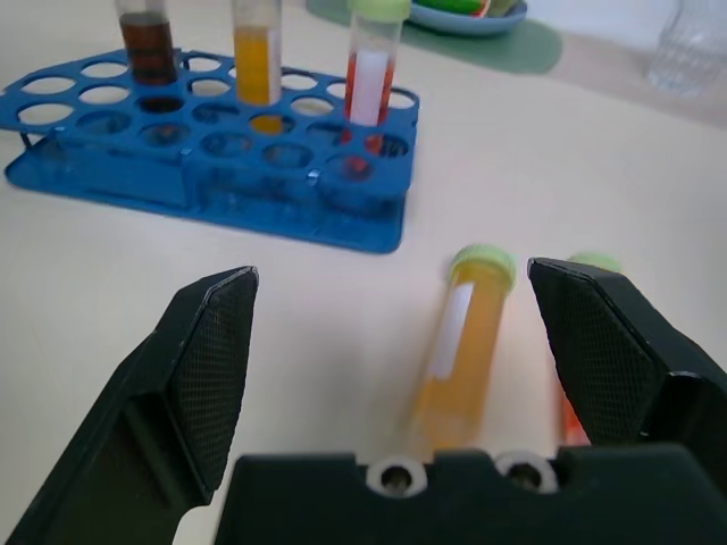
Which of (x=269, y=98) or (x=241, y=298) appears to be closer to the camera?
(x=241, y=298)

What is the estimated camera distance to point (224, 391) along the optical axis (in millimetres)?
80

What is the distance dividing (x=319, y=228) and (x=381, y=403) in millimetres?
112

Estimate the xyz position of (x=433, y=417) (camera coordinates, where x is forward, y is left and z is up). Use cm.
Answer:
(17.7, -2.9, -5.7)

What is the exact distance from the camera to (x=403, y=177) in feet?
0.815

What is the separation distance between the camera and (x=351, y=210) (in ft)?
0.921

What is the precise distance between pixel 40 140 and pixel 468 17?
0.433 m

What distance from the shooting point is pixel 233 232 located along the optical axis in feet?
0.872

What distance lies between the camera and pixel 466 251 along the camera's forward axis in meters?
0.234

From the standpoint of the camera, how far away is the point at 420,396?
0.616ft

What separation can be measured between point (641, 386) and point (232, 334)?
0.069m

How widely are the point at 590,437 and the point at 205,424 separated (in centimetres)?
6.6

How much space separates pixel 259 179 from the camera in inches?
11.32

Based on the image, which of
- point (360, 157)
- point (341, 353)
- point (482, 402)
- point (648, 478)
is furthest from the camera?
point (360, 157)

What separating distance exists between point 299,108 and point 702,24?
46.5cm

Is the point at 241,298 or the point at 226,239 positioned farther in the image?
the point at 226,239

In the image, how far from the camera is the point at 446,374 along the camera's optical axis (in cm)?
18.5

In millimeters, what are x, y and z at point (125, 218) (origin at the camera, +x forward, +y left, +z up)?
(262, 138, 32)

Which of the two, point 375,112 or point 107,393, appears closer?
point 107,393

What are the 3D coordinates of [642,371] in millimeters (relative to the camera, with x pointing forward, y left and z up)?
(65, -41, -14)

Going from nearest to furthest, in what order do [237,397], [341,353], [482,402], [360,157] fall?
[237,397] → [482,402] → [341,353] → [360,157]

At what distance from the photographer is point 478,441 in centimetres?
20.0

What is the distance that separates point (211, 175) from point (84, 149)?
0.069 metres
